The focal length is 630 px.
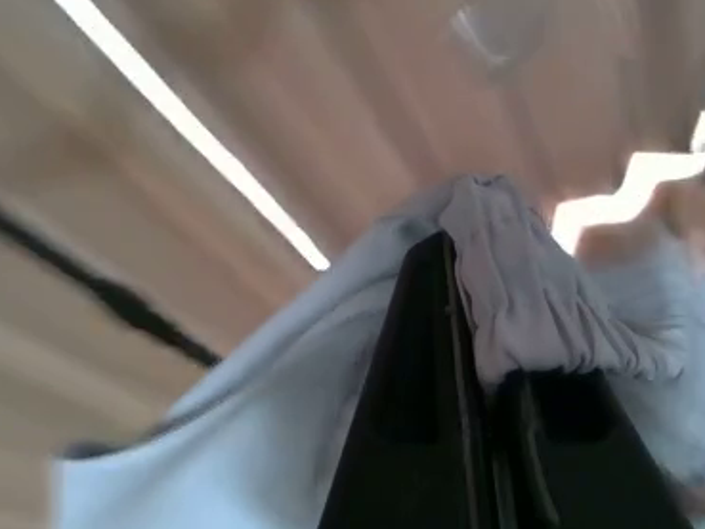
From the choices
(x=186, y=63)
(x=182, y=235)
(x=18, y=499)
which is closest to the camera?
(x=186, y=63)

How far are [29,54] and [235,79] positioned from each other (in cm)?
22.3

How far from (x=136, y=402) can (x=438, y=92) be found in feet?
2.45

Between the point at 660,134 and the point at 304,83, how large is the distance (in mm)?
756

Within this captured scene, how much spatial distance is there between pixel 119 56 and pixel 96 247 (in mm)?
273

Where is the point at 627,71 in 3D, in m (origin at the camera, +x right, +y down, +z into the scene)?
(0.477, -0.337, 1.039)

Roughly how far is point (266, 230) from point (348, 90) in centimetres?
25.4

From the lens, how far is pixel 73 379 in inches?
41.25

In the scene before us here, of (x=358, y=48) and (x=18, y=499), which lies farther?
(x=18, y=499)

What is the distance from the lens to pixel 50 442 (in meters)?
1.13

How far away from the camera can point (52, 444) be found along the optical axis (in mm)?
1133

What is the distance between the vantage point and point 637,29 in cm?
98.7

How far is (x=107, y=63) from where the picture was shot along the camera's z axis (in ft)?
2.40

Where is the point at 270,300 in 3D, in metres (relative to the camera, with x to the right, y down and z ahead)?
(-0.140, 0.062, 1.089)

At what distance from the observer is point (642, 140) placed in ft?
3.84

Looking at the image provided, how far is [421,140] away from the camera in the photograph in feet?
3.20

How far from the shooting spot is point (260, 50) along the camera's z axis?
2.595ft

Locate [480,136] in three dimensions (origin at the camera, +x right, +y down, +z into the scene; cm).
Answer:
(21.0, -21.1, 100.9)

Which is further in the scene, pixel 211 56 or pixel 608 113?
pixel 608 113

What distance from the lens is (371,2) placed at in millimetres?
800

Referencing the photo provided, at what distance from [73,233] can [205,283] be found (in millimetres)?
219

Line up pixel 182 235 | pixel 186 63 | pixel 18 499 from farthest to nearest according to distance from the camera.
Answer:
1. pixel 18 499
2. pixel 182 235
3. pixel 186 63

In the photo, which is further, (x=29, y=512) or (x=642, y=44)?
(x=29, y=512)
